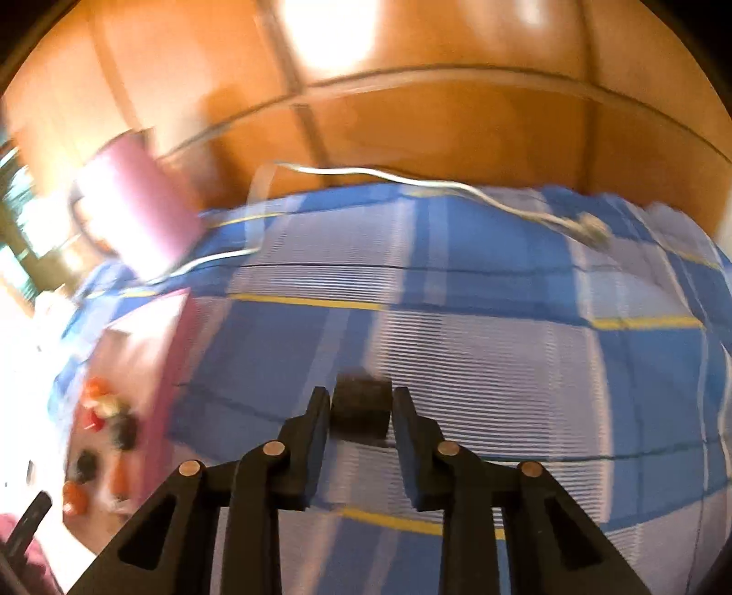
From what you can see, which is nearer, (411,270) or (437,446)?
(437,446)

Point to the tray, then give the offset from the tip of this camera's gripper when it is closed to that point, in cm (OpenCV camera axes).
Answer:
[159, 366], offset (-18.0, 0.6, 7.4)

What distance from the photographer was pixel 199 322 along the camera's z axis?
0.879 ft

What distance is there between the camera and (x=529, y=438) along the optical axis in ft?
0.457

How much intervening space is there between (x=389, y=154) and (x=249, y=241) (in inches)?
8.81

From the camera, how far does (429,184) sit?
30.0cm

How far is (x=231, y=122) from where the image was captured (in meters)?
0.331

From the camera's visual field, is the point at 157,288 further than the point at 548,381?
Yes

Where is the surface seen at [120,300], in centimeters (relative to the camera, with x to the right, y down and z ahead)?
(-45.4, -3.7, 38.9)

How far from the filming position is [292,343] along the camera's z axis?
226 millimetres

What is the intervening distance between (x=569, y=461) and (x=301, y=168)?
40.4cm

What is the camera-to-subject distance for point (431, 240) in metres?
0.261

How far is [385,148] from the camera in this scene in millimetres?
330

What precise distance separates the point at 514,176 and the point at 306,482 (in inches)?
15.94

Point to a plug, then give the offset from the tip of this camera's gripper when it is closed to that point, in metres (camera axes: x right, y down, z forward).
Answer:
[589,228], offset (0.233, -0.129, 0.074)

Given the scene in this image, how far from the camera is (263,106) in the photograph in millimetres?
308

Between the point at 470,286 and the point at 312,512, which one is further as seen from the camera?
the point at 470,286

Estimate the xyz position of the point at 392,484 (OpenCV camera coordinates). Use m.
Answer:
(0.019, 0.097, 0.144)

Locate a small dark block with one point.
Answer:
(361, 407)

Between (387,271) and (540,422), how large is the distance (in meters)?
0.178
